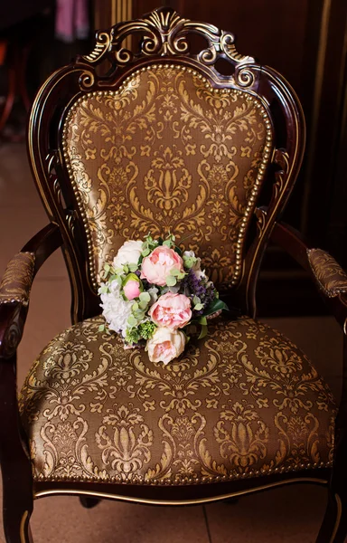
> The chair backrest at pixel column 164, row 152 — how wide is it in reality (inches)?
~21.1in
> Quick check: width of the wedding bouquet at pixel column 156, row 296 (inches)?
~8.4in
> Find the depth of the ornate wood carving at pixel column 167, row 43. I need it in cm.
~191.3cm
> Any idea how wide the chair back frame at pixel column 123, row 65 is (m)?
~0.538m
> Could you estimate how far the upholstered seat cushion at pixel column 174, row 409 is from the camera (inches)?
~65.8in
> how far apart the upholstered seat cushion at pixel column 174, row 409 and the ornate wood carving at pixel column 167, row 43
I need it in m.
~0.727m
